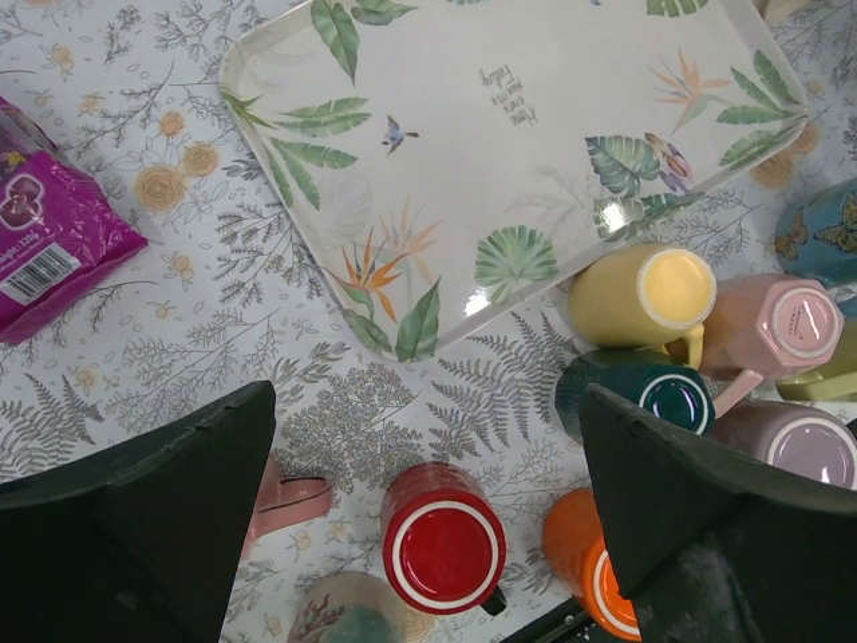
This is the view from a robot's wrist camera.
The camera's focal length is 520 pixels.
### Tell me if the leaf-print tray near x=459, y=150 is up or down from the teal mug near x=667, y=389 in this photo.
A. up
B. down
A. up

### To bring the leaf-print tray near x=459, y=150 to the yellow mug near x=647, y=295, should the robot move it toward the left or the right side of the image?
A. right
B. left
A. right

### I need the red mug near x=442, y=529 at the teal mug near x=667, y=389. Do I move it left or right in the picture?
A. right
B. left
A. right

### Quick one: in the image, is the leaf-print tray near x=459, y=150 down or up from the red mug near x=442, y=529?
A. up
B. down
A. up

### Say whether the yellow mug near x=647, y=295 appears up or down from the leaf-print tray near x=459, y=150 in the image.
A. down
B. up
A. down

